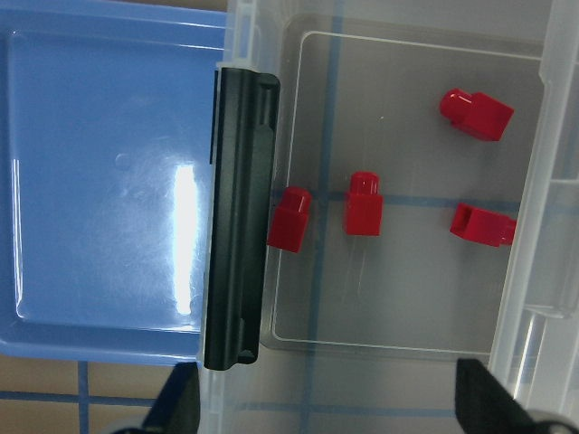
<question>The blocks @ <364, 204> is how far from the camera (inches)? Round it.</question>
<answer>15</answer>
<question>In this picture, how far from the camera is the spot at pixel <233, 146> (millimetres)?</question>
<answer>229</answer>
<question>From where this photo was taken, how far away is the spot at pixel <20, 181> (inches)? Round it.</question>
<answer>16</answer>
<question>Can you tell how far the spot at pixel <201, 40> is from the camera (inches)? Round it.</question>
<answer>15</answer>
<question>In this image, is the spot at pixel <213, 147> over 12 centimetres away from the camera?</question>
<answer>yep</answer>
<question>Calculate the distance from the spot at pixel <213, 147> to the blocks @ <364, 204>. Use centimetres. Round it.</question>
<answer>18</answer>
